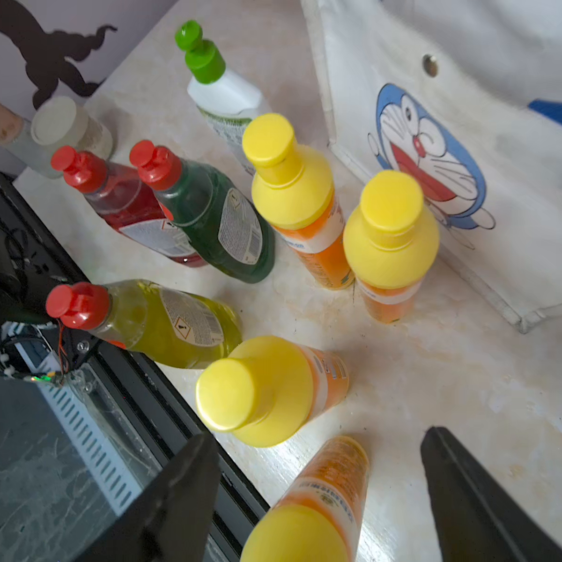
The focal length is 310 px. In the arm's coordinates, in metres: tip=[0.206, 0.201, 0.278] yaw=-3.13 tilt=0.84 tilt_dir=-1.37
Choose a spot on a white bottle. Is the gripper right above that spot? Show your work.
White bottle: pixel (230, 100)
Going straight down, the gripper lands at: (371, 412)
Offset right in the image ≈ -0.110 m
Offset up in the image ≈ 0.258 m
Image right, in the arm's axes = (cos(yaw), sin(yaw)) = (cos(-3.13), sin(-3.13)) = (-1.000, -0.012)
Image up, in the arm's axes = (-sin(yaw), cos(yaw)) = (0.012, -1.000)
Move = offset right · image right + offset up · image up = -0.110 · (-1.000, -0.012) + 0.258 · (0.012, -1.000) = (0.113, -0.257) m
New position = tip + move = (0.206, 0.201) + (0.113, -0.257) = (0.319, -0.056) m
Length of the move = √(0.113² + (-0.257)²) = 0.281 m
Lined up (within 0.02 m)? 0.281 ≥ 0.02, so no
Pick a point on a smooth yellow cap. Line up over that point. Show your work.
Smooth yellow cap: pixel (295, 535)
Going straight down, the gripper lands at: (371, 412)
Offset right in the image ≈ -0.025 m
Offset up in the image ≈ -0.042 m
Image right, in the arm's axes = (cos(yaw), sin(yaw)) = (cos(-3.13), sin(-3.13)) = (-1.000, -0.012)
Image up, in the arm's axes = (-sin(yaw), cos(yaw)) = (0.012, -1.000)
Move = offset right · image right + offset up · image up = -0.025 · (-1.000, -0.012) + (-0.042) · (0.012, -1.000) = (0.024, 0.042) m
New position = tip + move = (0.206, 0.201) + (0.024, 0.042) = (0.230, 0.243) m
Length of the move = √(0.024² + 0.042²) = 0.048 m
Lined up already (within 0.02 m)? 0.048 ≥ 0.02, so no
